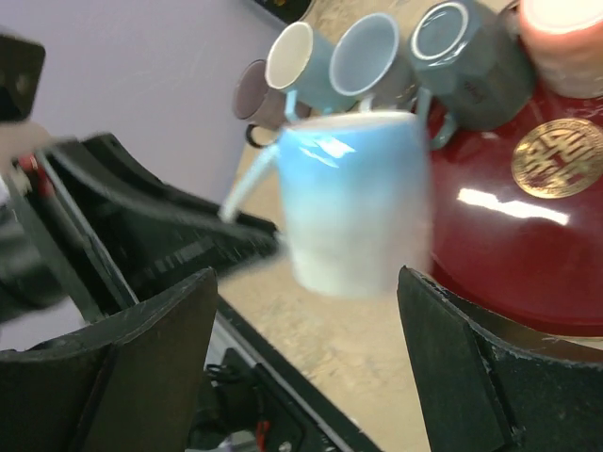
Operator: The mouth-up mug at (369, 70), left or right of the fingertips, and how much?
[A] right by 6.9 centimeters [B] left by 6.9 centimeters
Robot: A
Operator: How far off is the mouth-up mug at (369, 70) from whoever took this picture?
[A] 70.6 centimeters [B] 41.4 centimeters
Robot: B
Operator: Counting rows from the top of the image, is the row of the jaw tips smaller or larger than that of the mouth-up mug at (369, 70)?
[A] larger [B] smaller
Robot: A
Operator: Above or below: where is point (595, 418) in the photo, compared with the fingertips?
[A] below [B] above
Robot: A
